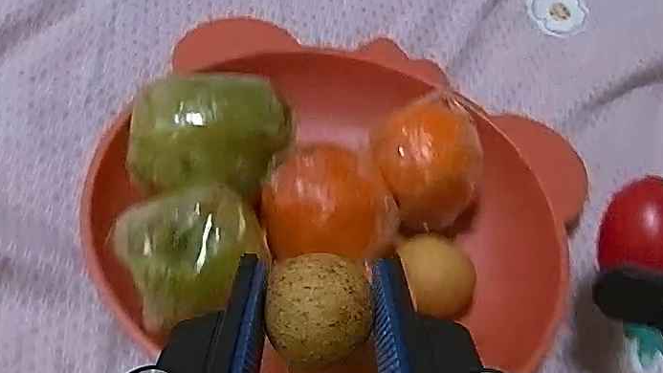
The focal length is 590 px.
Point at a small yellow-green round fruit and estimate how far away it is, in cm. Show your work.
Pixel: (319, 294)
Edge pixels: (318, 253), (318, 366)
Size in pixels = 366 - 253 = 113 px
Actual size ≈ 2.3 cm
Distance from the camera = focal length · actual size / size in pixels = 590 · 2.3 / 113 = 12.0 cm
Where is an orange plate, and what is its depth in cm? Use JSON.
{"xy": [532, 199], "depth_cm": 19.0}
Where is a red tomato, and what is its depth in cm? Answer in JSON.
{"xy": [643, 230], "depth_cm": 13.0}
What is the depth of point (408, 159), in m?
0.178
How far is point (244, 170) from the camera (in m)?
0.173
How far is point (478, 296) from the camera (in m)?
0.186
